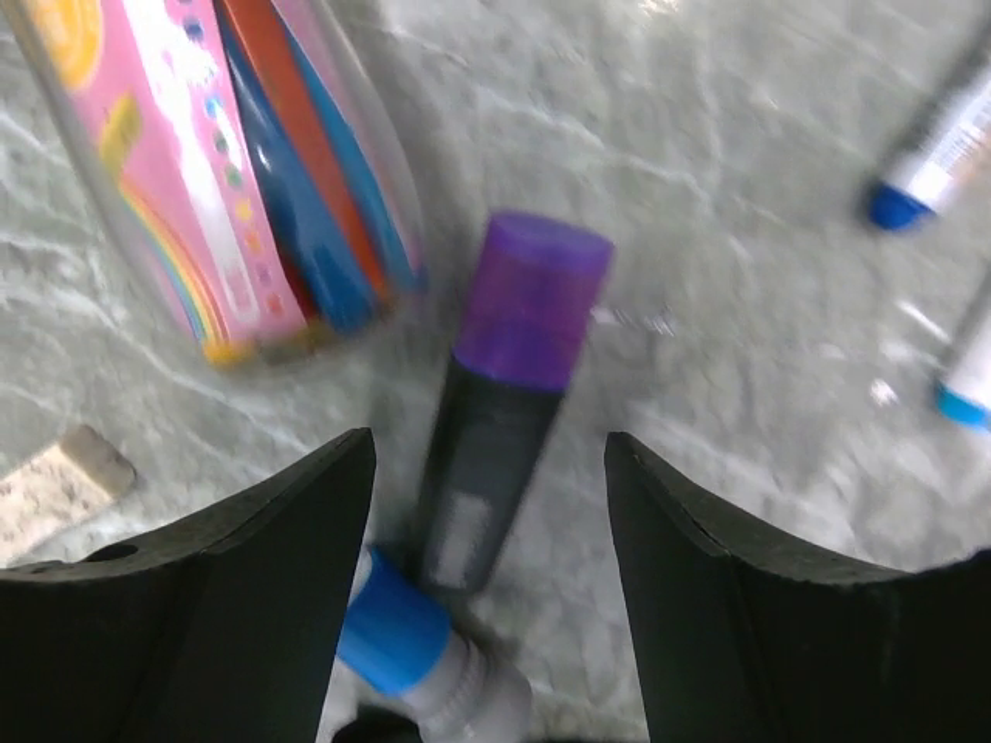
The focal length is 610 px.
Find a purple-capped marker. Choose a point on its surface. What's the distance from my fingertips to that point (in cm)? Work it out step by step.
Where the fingertips would meet: pixel (485, 443), depth ~ 14.9 cm
Purple-capped marker: pixel (542, 271), depth ~ 11.8 cm
Ahead = object depth - fingertip depth = 11.8 - 14.9 = -3.1 cm
Right of the fingertips ~ 1.2 cm
Down from the fingertips ~ -3.7 cm
Distance = sqrt(ahead**2 + right**2 + down**2) = sqrt((-3.1)**2 + 1.2**2 + (-3.7)**2) = 5.0 cm
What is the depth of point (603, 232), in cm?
13.0
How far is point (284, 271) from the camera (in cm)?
8.9
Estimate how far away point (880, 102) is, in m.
0.12
